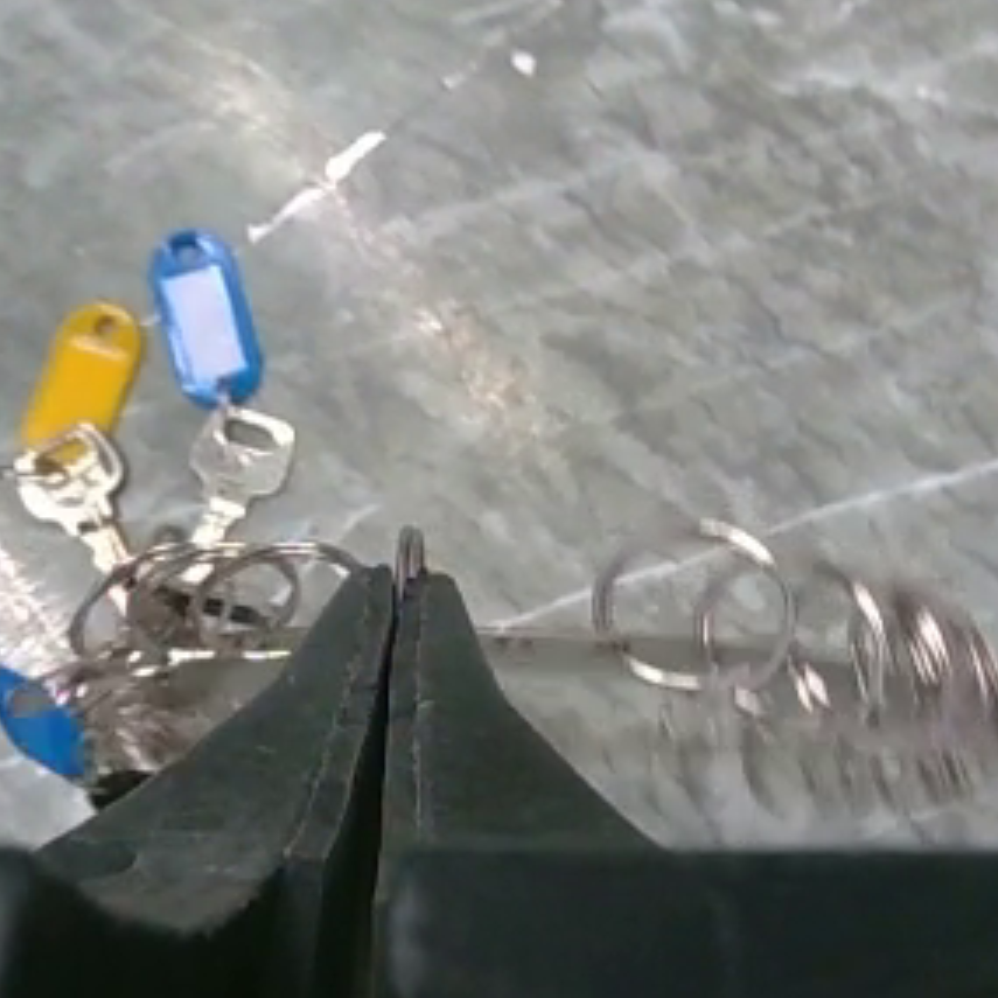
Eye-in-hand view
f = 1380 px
Measuring each object's horizontal distance from the right edge of the image, which is closer, the blue-tagged key located at (36, 719) or the blue tag located at (190, 271)?
Answer:
the blue tag
Looking at a see-through print of this image from the printed side, is the blue-tagged key located at (36, 719) to the left or right of the blue tag located at (190, 271)?
Answer:
left
If the photo were rotated 180 degrees, which side would the yellow-tagged key located at (96, 348) end up on, left or right?
Answer:
right
If the image were rotated 180 degrees, which side would the yellow-tagged key located at (96, 348) be on, left or right?
Answer:
right
